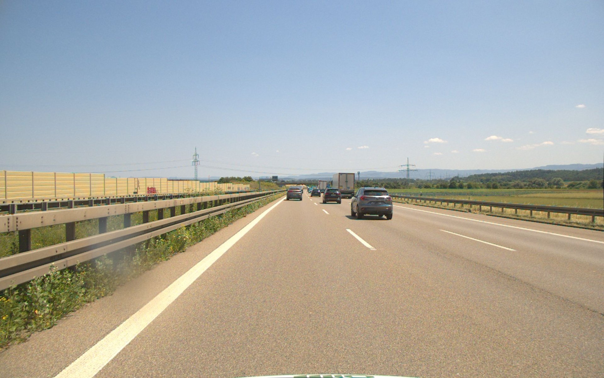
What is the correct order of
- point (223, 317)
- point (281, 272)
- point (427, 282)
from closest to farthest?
point (223, 317)
point (427, 282)
point (281, 272)

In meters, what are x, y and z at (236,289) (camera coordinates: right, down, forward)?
(-1.05, 1.47, 7.59)

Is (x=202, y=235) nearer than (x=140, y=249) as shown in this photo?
No

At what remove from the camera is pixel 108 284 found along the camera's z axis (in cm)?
729

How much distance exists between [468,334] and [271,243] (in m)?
8.82

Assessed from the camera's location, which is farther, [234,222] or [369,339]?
[234,222]

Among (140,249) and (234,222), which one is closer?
(140,249)

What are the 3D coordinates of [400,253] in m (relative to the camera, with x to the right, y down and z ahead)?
(2.24, 1.53, 12.10)

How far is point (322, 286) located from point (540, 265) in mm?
5154

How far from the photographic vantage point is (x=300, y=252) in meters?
12.1

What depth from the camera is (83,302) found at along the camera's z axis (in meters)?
6.40

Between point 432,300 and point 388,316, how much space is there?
1153 mm

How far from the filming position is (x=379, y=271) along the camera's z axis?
9494 millimetres

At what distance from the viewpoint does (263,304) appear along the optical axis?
676 centimetres

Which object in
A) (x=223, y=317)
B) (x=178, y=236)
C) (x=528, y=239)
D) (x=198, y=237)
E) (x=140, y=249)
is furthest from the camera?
(x=528, y=239)

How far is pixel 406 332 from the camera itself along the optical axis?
5.49 metres

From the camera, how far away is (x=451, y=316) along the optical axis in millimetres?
6162

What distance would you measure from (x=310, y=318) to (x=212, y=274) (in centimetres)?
333

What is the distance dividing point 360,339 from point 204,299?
8.87 feet

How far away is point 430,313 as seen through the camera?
6.36 m

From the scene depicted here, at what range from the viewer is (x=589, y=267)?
10.2m

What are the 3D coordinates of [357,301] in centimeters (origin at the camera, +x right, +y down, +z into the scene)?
(70, 151, 698)

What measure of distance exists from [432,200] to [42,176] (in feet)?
138
